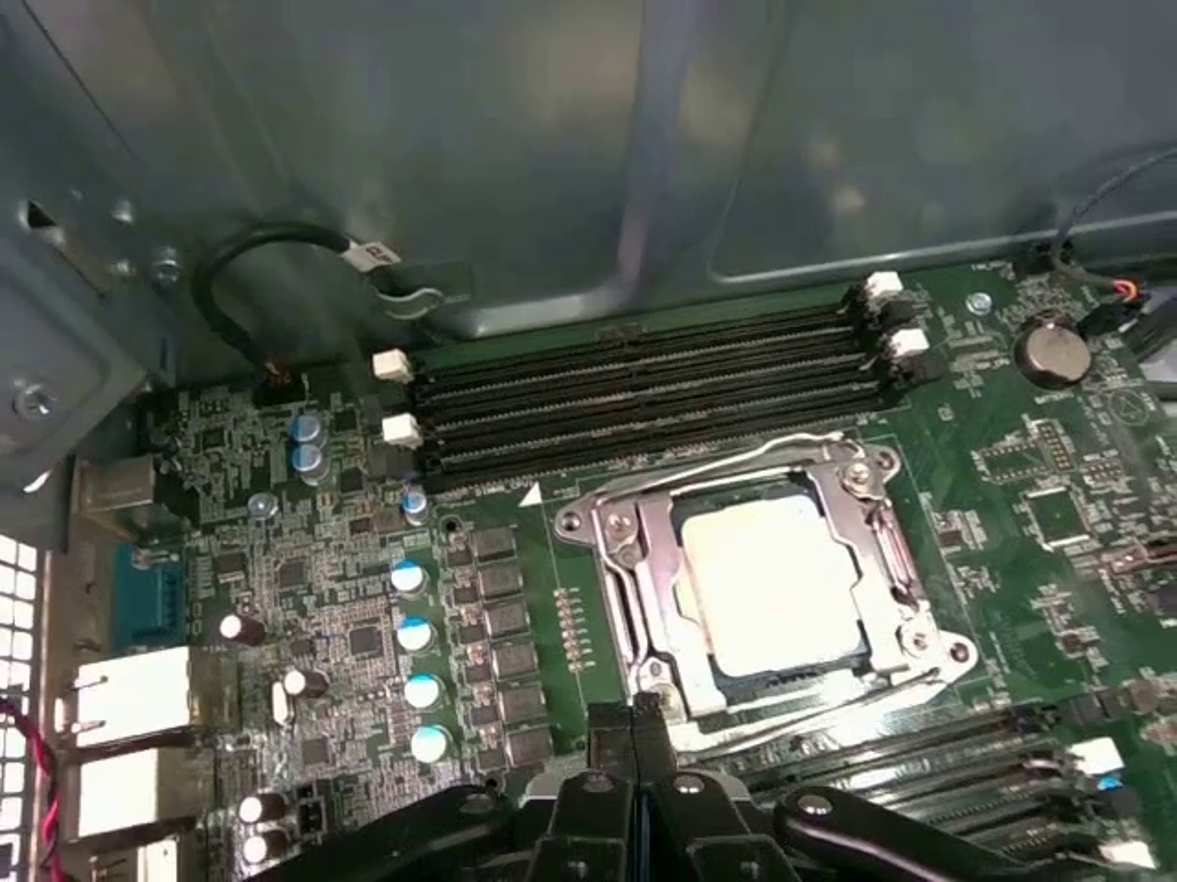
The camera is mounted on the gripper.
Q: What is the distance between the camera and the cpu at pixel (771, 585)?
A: 19.0 centimeters
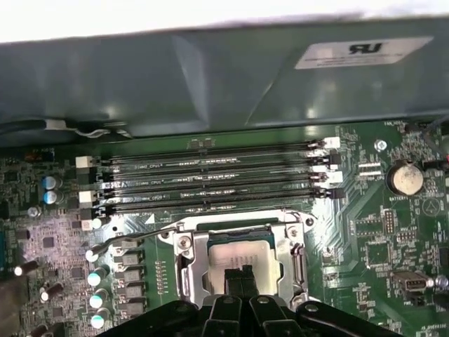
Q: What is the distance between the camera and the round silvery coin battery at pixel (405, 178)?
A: 17.9 centimeters
